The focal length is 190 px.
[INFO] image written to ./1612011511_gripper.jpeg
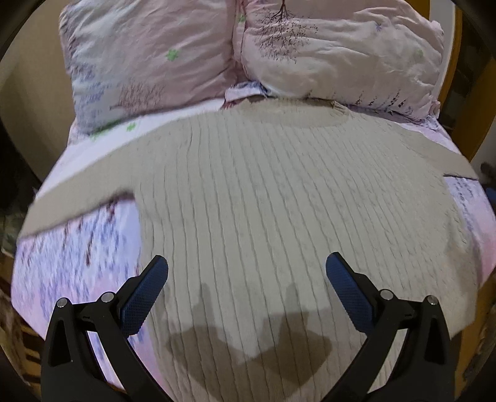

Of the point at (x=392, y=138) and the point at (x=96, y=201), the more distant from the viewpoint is the point at (x=392, y=138).
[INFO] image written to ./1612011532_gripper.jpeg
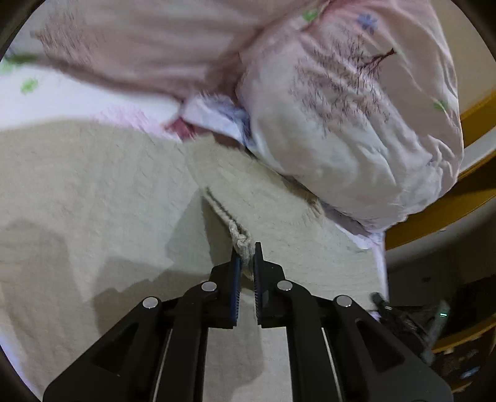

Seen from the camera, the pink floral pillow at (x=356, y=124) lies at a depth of 163 millimeters.
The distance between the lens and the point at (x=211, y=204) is 164 millimeters.
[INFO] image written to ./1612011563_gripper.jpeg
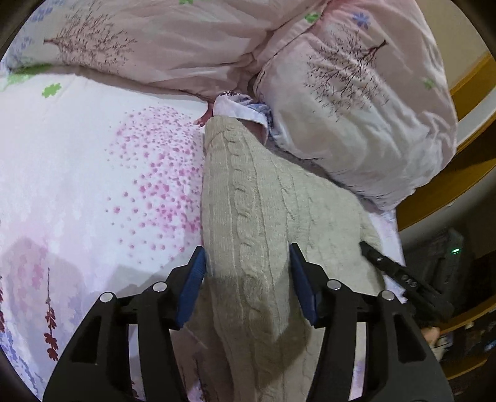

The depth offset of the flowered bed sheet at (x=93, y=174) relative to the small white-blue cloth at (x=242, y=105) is -70 millimeters.
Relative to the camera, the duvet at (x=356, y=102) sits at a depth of 163 millimeters.
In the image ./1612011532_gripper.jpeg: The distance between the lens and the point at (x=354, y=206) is 280 millimeters.
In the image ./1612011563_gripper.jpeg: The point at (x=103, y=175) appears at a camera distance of 107 millimeters.
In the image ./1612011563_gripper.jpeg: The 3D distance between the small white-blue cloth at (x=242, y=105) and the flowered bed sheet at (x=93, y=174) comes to 147 millimeters.
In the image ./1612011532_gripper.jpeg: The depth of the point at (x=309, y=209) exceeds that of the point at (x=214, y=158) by 79 millimeters.
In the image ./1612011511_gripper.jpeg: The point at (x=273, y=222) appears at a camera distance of 181 millimeters.
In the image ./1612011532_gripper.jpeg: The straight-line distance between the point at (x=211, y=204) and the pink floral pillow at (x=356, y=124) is 167 millimeters.
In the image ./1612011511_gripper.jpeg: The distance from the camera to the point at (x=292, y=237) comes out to 172 millimeters.
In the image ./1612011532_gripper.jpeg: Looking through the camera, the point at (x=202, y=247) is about 144 millimeters away.
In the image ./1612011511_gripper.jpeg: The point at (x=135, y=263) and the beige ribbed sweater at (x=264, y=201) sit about 149 millimeters from each other.
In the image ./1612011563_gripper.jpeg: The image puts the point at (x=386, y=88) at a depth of 133 millimeters.
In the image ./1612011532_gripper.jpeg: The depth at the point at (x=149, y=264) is 112 millimeters.
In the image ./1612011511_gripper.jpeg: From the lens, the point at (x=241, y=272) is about 153 millimeters away.
